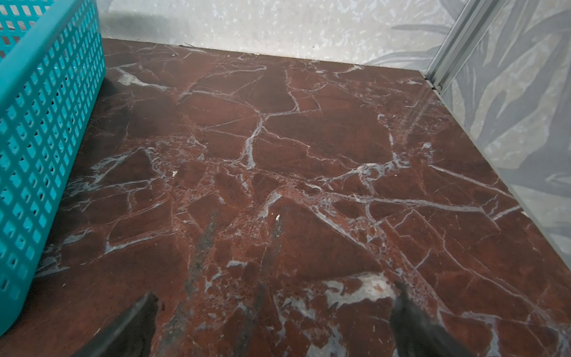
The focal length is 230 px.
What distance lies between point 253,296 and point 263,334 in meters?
0.02

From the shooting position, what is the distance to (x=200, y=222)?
7.32 inches

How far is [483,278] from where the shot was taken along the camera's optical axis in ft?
0.65

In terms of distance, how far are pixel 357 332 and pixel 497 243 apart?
15.6 cm

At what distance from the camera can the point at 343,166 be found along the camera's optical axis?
0.25 meters

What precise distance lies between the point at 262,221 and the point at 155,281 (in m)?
0.09

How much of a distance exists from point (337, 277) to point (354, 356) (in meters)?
0.04

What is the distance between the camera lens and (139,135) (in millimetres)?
231

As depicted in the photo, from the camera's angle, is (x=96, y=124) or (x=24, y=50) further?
(x=96, y=124)

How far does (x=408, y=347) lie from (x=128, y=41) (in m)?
0.46

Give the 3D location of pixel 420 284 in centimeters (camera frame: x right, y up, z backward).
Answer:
(10.1, -7.4, -18.5)

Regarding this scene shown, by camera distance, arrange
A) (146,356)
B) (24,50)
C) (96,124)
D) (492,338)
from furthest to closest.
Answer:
(96,124) > (492,338) > (24,50) > (146,356)

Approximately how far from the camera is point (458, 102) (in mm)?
416

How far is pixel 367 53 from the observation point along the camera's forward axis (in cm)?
42.3

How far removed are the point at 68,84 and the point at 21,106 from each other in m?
0.07

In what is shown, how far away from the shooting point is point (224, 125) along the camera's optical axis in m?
0.26

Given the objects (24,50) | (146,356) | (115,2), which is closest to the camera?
(146,356)

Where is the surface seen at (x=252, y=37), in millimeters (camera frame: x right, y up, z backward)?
(-57, 225, -390)

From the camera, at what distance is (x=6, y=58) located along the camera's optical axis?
0.377ft

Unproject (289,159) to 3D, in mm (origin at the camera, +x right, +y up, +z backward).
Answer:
(3, 18, -241)

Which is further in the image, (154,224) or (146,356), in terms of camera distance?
(154,224)

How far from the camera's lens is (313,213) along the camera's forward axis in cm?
20.7

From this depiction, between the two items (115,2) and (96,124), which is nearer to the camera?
(96,124)
